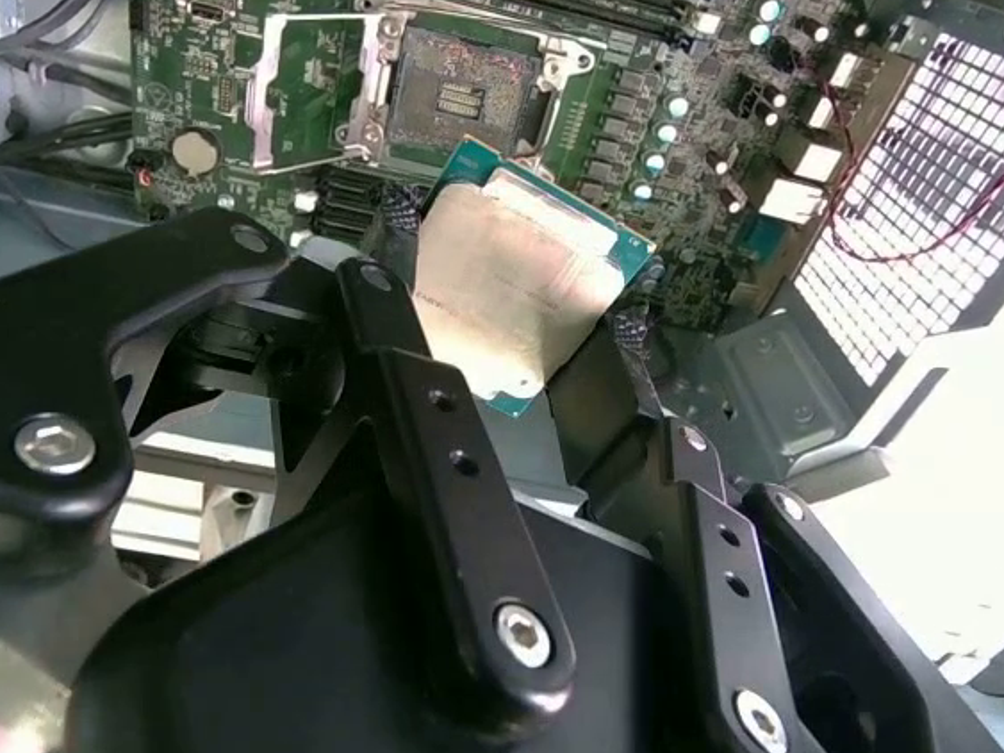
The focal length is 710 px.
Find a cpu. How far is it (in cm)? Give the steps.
Pixel: (512, 279)
Edges: (418, 230), (589, 334)
Apparent span = √((589 − 418)² + (334 − 230)²) = 200 px
Physical span ≈ 4.2 cm
Distance = focal length × physical span ÷ apparent span = 710 × 4.2 ÷ 200 = 14.9 cm
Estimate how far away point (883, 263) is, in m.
0.26
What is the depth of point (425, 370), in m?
0.09
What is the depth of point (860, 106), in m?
0.29
